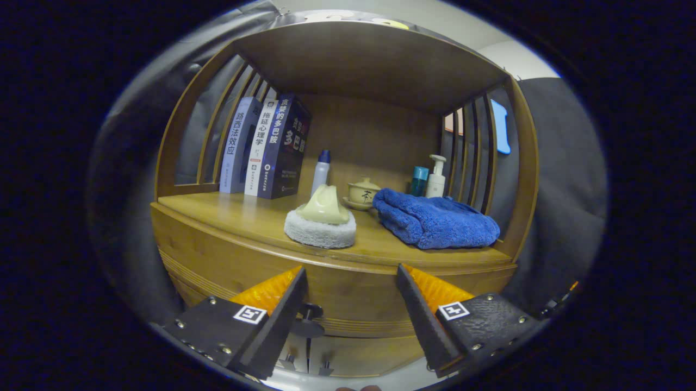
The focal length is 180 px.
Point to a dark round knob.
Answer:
(308, 314)

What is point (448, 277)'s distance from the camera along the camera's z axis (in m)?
0.149

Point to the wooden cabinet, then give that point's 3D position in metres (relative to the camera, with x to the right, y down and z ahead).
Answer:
[348,293], at (-0.004, 0.094, 0.142)

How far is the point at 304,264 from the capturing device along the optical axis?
0.140 m

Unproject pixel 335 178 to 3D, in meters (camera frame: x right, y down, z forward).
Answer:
(-0.047, -0.078, 0.499)

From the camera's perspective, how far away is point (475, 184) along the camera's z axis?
0.981 ft

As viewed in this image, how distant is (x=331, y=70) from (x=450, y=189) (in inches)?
17.70

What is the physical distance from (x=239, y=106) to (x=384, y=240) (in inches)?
16.25

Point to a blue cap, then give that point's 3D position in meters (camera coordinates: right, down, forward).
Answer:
[325, 156], at (-0.063, -0.124, 0.397)

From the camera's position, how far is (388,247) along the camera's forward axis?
7.25 inches

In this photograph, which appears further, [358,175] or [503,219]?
[503,219]

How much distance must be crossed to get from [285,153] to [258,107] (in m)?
0.151

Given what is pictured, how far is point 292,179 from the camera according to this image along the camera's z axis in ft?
1.432

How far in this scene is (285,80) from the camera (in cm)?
35.5

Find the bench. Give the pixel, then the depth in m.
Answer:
[244,215], 0.201 m

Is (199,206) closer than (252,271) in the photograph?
No

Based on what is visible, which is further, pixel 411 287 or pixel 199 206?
pixel 199 206

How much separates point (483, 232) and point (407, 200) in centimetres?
12.3

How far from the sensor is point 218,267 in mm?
138

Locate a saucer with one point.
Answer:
(358,206)

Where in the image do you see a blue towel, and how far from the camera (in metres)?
(435,222), 0.178 metres

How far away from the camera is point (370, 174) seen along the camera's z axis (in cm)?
50.0

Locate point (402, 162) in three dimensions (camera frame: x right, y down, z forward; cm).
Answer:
(14.7, -13.7, 49.7)
